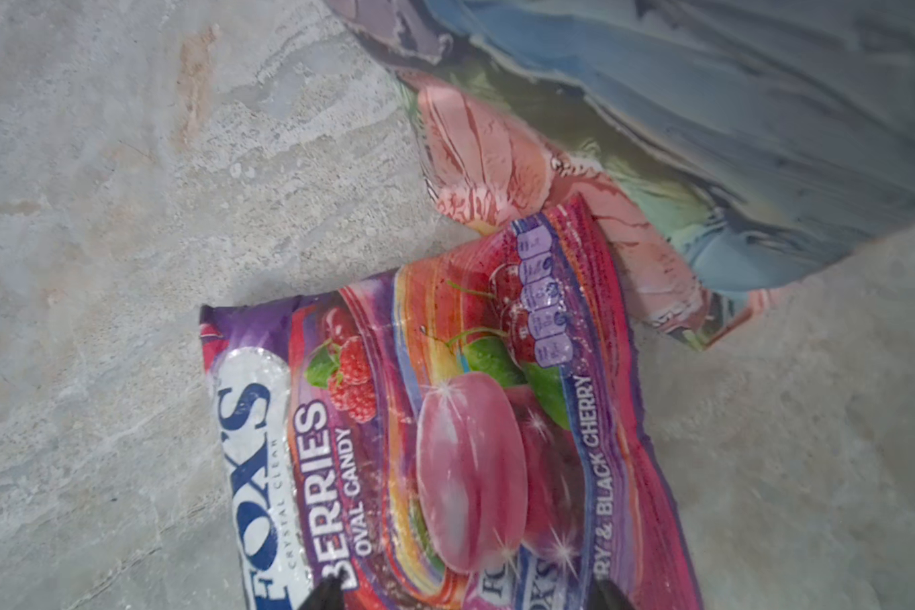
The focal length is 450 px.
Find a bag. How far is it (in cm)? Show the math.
Location: (440, 462)
Edge pixels: (235, 525), (640, 422)
Span in the image = sqrt((640 - 235)^2 + (525 - 422)^2) = 418 px
Physical span: about 13.3 cm
Distance from the camera = focal length * physical span / span in the image = 450 * 13.3 / 418 = 14.3 cm
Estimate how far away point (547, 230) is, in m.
0.14
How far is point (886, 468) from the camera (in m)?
0.14
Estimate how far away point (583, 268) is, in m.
0.14
